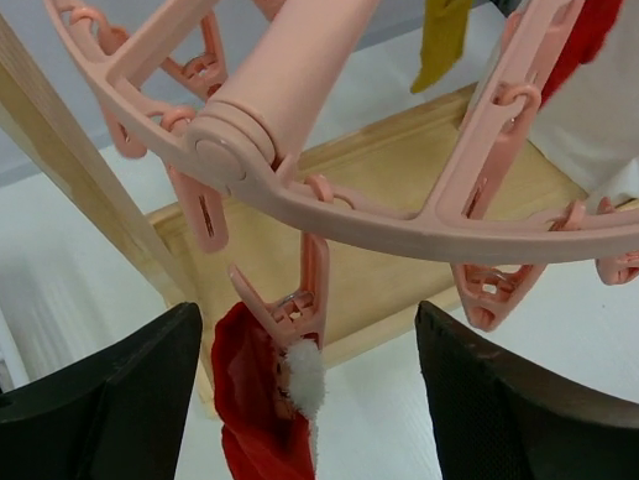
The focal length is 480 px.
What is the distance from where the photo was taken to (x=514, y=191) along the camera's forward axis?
611 mm

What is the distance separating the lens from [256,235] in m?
0.583

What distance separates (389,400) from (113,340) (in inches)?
12.40

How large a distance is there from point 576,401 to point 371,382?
0.462 metres

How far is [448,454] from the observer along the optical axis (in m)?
0.114

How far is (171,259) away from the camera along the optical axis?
41.3cm

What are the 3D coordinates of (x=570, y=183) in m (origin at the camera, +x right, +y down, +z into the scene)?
(0.314, -0.070, 0.616)

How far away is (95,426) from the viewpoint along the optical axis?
0.250 ft

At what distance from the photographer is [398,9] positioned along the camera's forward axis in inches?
28.04

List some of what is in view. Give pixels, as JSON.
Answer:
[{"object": "pink clip hanger", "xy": [393, 220]}]

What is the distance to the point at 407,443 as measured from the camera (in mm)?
496

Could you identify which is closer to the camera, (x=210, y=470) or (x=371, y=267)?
(x=210, y=470)

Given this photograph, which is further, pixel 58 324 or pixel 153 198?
pixel 153 198

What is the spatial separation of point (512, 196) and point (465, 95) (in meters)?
0.138

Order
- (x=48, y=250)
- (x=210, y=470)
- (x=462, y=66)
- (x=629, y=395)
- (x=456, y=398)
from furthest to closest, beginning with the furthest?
(x=462, y=66), (x=48, y=250), (x=629, y=395), (x=210, y=470), (x=456, y=398)

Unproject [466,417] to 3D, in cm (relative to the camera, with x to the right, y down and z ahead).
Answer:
(3.1, 3.7, 10.1)

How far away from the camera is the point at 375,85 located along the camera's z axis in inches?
26.81

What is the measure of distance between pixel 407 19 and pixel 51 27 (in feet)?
1.598
